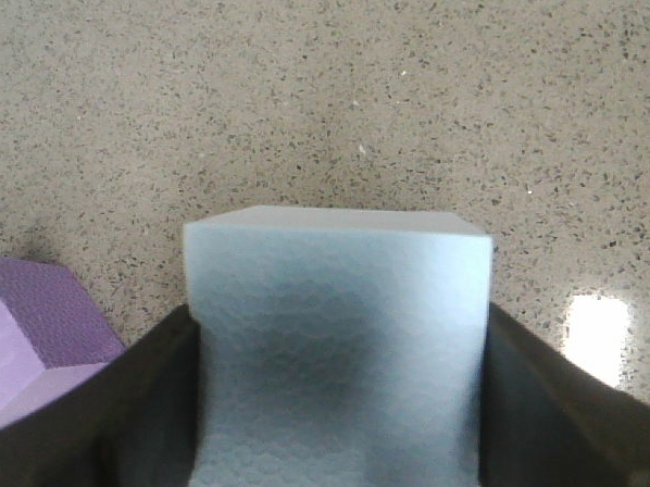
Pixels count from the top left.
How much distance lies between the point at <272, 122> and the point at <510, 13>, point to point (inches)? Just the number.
5.0
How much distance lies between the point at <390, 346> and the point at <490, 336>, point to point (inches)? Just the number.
0.7
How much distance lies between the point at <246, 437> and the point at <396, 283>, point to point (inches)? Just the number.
1.6
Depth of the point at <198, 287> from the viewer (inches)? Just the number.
4.0
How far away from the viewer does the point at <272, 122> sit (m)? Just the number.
0.266
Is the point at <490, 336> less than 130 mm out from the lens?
Yes.
